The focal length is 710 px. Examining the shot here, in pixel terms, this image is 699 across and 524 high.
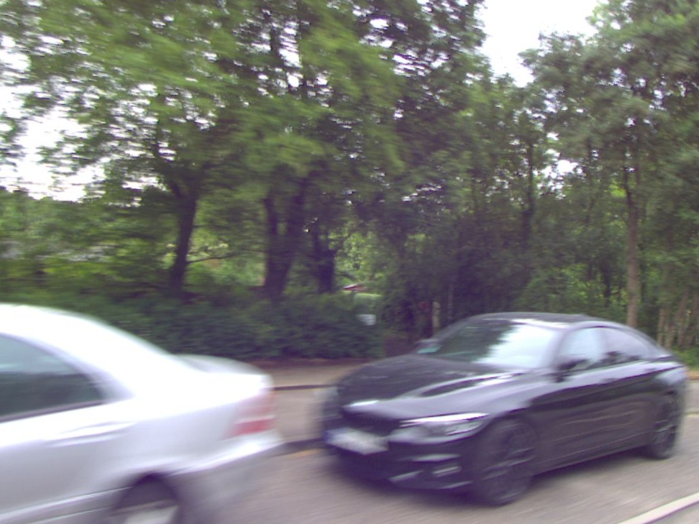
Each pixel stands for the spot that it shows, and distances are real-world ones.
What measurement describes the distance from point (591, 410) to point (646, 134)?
11.9m

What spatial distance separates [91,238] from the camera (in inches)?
642

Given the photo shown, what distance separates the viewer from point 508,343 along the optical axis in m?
7.78

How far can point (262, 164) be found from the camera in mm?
13005

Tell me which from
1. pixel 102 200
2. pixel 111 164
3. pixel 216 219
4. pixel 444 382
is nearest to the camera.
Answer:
pixel 444 382

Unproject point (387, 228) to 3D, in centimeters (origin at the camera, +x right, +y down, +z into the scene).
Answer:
(163, -138, 3086)

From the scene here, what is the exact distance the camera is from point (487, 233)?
25838 mm

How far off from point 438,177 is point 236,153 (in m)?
5.34

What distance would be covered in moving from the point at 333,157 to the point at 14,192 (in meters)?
8.04

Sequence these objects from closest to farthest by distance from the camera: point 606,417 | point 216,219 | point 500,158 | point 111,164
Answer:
point 606,417 → point 111,164 → point 216,219 → point 500,158

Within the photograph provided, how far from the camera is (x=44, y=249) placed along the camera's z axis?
1707cm

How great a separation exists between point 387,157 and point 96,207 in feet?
25.4

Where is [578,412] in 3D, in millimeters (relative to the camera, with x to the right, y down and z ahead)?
(1904, 1210, 5984)

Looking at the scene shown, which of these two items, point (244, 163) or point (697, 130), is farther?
point (697, 130)

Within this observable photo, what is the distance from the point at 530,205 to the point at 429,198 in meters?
7.30

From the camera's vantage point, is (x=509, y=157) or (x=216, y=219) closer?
(x=216, y=219)

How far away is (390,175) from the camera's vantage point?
51.6 feet

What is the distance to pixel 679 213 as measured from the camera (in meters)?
17.1

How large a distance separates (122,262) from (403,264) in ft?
52.3

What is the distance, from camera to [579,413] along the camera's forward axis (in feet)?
20.2

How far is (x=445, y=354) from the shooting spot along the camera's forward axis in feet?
22.5

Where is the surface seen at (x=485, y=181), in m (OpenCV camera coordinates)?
(4.58, -2.60, 24.63)

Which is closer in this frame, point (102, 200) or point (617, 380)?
point (617, 380)
